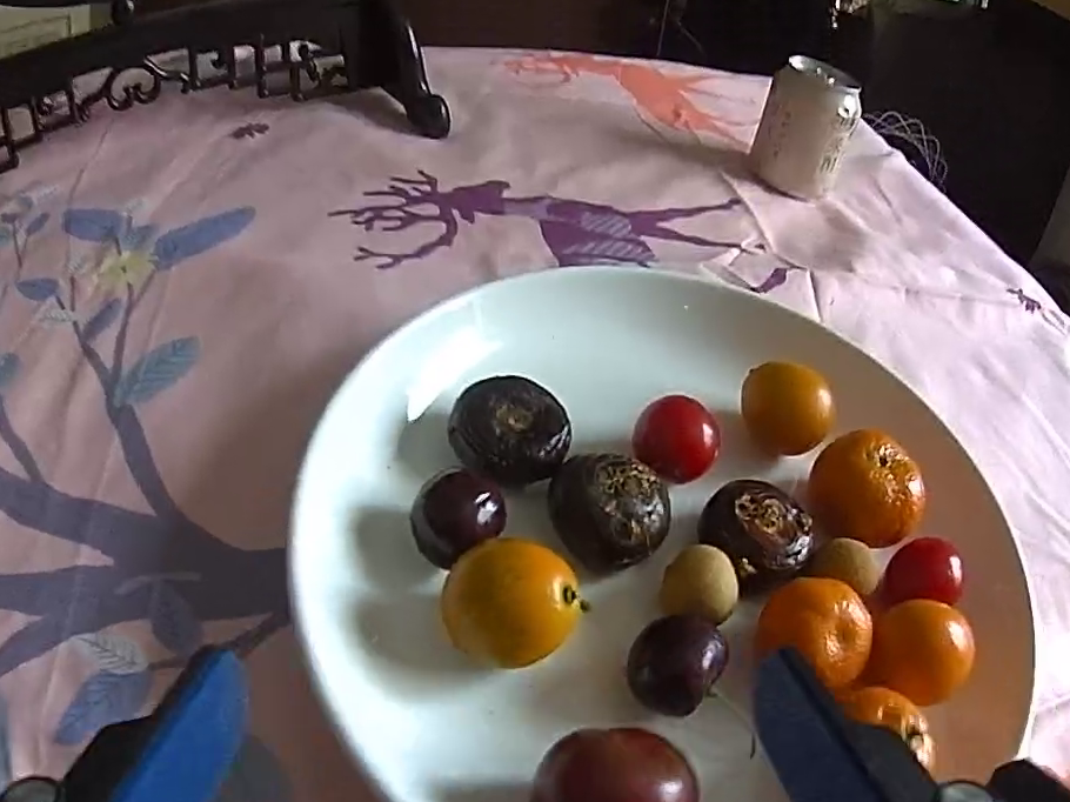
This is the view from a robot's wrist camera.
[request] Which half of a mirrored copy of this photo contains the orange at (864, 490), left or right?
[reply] left
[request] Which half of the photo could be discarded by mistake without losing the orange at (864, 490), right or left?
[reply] left
